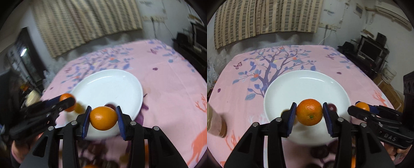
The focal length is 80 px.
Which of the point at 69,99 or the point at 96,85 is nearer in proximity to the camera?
the point at 69,99

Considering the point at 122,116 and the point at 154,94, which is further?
the point at 154,94

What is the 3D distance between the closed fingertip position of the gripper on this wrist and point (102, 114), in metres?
0.031

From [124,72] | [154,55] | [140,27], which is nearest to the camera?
[124,72]

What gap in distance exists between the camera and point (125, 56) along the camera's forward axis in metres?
0.430

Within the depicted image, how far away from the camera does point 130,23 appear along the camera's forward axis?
65.2 cm

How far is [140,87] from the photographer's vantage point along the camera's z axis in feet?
0.672

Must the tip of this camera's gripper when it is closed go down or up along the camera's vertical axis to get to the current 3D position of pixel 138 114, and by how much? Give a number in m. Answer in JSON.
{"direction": "down", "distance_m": 0.033}

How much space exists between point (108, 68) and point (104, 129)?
34.0 cm

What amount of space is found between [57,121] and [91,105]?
0.160m

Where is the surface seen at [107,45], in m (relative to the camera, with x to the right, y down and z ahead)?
(0.046, -0.594, 1.003)

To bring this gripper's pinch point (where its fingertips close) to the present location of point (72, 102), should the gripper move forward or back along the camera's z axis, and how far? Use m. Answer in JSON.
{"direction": "forward", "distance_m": 0.021}

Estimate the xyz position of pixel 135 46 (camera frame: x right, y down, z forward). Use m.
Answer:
(0.229, -0.304, 0.495)

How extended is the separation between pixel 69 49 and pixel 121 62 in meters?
1.035

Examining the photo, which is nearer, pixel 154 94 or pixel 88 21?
pixel 154 94

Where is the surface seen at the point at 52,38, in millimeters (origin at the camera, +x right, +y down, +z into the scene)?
(-767, -740, 826)

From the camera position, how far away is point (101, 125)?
0.093 m

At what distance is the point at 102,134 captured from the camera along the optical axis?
0.536 ft

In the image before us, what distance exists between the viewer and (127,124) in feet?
0.246

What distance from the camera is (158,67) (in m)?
0.273

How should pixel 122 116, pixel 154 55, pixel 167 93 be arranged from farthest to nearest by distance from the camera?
pixel 154 55
pixel 167 93
pixel 122 116

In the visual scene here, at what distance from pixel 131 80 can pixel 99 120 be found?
194 mm

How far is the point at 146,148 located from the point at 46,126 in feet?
0.575

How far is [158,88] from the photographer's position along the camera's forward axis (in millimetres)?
213

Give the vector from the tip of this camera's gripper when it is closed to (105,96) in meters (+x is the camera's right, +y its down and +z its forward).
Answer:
(0.003, -0.007, 0.135)

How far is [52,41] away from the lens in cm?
86.6

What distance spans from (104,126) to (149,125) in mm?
134
